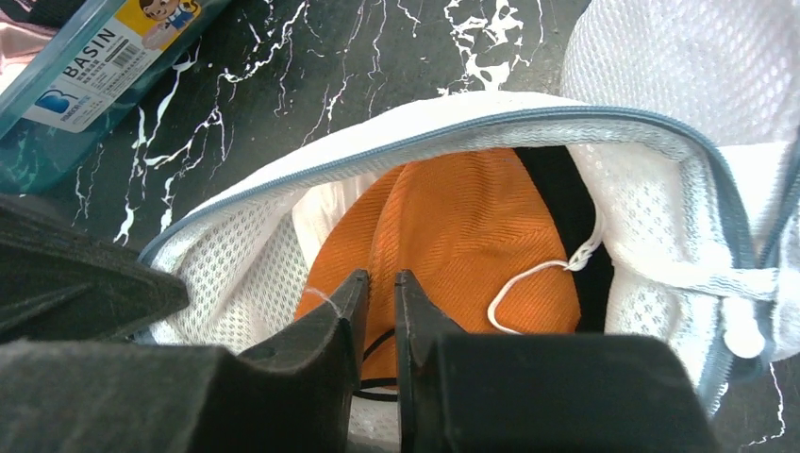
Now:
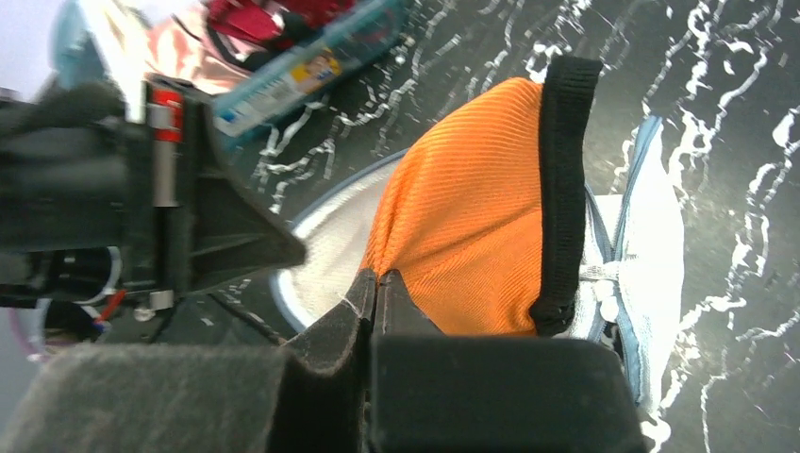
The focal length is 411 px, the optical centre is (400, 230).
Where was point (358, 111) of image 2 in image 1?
[246, 62]
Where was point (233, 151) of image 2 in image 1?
[94, 151]
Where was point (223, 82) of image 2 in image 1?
[35, 57]
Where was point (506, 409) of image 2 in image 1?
on the gripper
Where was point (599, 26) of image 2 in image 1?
out of view
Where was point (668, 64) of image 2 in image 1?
out of view
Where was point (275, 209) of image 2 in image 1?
[168, 215]
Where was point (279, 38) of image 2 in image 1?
out of view
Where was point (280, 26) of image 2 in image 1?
out of view
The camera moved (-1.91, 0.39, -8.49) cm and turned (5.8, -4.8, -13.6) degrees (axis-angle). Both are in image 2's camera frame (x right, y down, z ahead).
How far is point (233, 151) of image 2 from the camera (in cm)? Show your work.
Match in image 1: (94, 151)
Lens distortion: small
Corrected for the turn = (94, 151) rotated by (-5.8, 4.8, 13.6) degrees = (170, 136)
Shift in x = 170 - 233 = -63 px
Pixels from centre = 170 - 400 = -230 px
Depth = (focal length * move right - pixels from centre * move ahead) / shift = (411 * (-1.91) - (-230) * (-8.49)) / (-63) = (-785.01 - 1952.7) / (-63) = -2737.71 / (-63) = 43.5 cm
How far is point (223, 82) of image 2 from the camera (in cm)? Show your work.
Match in image 1: (35, 57)
Lens distortion: small
Corrected for the turn = (35, 57) rotated by (-5.8, 4.8, 13.6) degrees = (146, 45)
Shift in x = 146 - 223 = -77 px
Pixels from centre = 146 - 400 = -254 px
Depth = (focal length * move right - pixels from centre * move ahead) / shift = (411 * (-1.91) - (-254) * (-8.49)) / (-77) = (-785.01 - 2156.46) / (-77) = -2941.47 / (-77) = 38.2 cm
